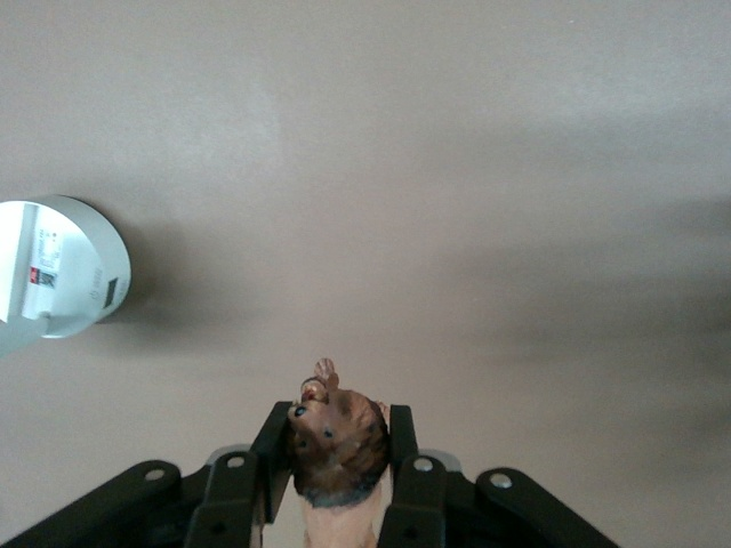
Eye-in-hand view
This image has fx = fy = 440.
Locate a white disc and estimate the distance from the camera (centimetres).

(x=69, y=268), 35.5 centimetres

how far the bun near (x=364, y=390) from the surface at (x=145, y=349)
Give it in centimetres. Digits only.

No bun visible

